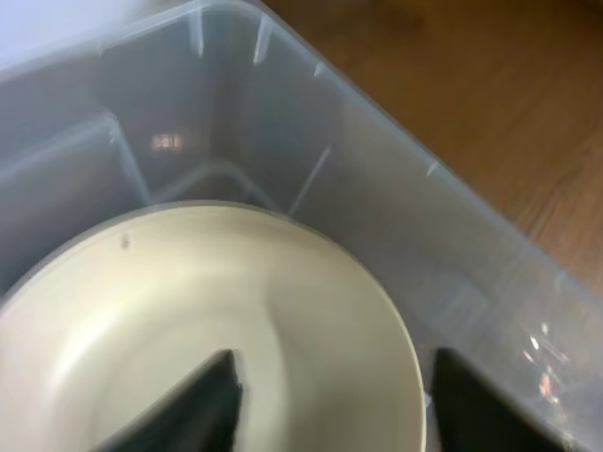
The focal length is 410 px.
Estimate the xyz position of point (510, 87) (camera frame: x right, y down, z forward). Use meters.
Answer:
(0.251, -0.167, 0.466)

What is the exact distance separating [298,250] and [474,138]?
26.7cm

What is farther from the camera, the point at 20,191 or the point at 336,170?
the point at 336,170

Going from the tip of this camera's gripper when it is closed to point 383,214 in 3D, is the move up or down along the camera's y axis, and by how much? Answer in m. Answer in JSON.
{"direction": "up", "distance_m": 0.041}

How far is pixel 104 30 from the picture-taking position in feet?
1.259

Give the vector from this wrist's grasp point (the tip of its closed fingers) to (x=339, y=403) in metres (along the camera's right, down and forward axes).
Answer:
(0.014, 0.068, 0.137)

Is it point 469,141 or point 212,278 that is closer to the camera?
point 212,278

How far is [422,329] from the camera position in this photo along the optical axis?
0.299 meters

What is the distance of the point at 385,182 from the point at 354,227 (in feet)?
0.188

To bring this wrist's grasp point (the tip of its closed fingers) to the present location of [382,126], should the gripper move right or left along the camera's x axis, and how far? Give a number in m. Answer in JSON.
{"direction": "right", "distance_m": 0.034}

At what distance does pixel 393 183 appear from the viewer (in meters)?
0.227

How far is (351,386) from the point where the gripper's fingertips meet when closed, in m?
0.149

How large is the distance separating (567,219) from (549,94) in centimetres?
18.6

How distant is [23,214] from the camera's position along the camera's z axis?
0.741 ft

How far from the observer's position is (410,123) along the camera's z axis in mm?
401

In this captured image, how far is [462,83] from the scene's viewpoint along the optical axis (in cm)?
45.0

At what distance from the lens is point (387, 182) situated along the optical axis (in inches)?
9.06

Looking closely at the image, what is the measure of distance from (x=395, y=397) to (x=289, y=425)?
0.219 feet

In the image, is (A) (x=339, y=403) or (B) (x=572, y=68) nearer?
(A) (x=339, y=403)

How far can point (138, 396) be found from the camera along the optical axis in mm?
237

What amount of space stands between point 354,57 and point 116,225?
0.316m

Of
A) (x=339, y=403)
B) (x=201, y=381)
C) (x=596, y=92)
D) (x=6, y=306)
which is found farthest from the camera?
(x=596, y=92)

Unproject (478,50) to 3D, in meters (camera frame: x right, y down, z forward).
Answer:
(0.219, -0.218, 0.487)

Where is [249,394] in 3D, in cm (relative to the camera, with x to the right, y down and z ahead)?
(-3.0, 9.9, 24.2)

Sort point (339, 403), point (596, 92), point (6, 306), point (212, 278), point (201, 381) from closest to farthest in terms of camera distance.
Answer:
point (201, 381) → point (6, 306) → point (339, 403) → point (212, 278) → point (596, 92)

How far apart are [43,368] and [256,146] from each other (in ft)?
0.597

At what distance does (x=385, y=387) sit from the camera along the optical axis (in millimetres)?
218
